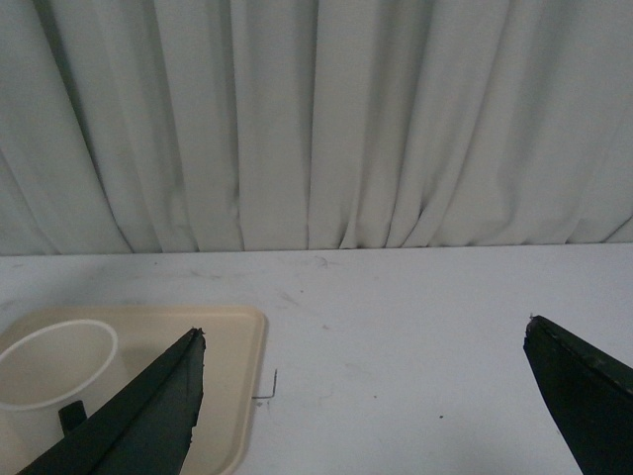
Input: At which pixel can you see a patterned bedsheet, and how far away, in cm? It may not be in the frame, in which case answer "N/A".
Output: N/A
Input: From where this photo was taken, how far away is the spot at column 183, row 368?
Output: 8.5 cm
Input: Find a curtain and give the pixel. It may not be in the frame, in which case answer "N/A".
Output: column 316, row 119
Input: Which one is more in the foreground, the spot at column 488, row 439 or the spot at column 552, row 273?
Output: the spot at column 488, row 439
